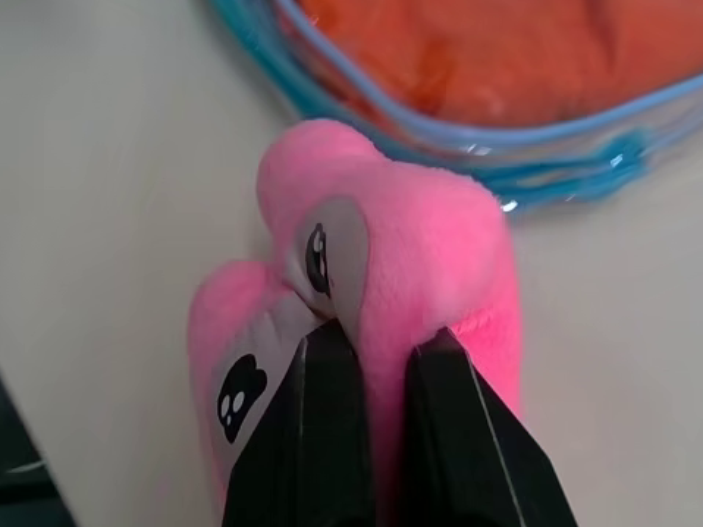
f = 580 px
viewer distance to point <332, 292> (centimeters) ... 8.4
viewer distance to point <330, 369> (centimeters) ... 6.8
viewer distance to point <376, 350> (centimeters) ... 7.2
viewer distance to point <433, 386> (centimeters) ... 6.6
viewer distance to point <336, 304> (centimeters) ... 8.1
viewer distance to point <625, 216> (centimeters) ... 17.7
